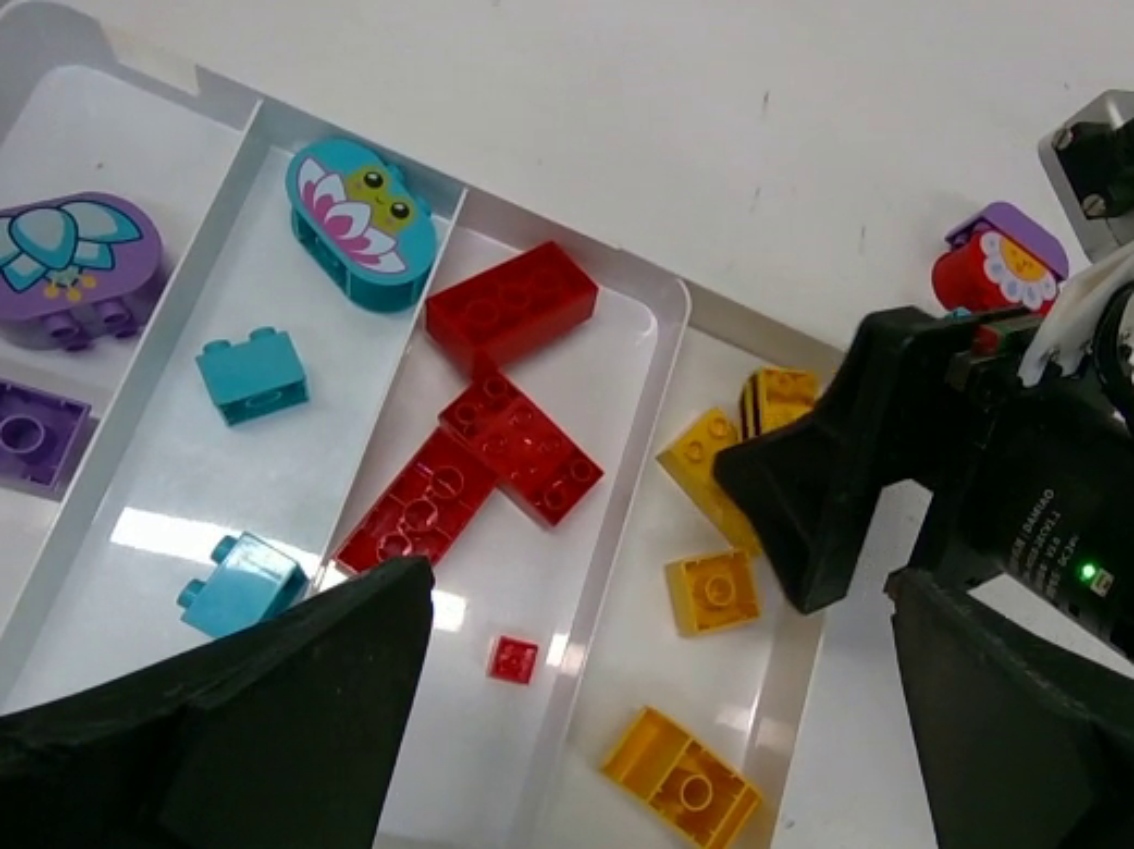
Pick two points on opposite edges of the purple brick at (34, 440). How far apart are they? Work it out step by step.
Physical size ≈ 3.2 cm
Endpoints: (23, 488), (46, 395)
Size in pixels = √((46 - 23)² + (488 - 395)²) = 96 px
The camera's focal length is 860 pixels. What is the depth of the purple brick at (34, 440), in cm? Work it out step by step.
Distance = focal length × physical size / size in pixels = 860 × 3.2 / 96 = 28.7 cm
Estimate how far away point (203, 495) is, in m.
0.315
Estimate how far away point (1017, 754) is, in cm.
9.2
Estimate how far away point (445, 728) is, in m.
0.333
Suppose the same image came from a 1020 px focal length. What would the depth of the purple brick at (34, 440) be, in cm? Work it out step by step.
Distance = focal length × physical size / size in pixels = 1020 × 3.2 / 96 = 34.0 cm
